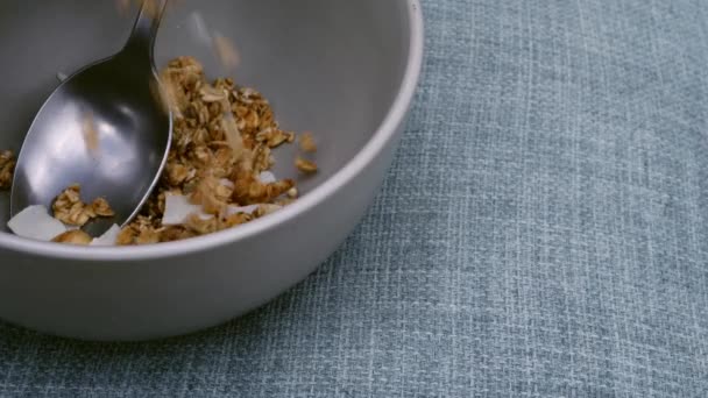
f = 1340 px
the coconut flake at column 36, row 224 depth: 339 mm
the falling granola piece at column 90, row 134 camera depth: 364 mm
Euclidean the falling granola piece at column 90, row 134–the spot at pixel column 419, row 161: 90 mm
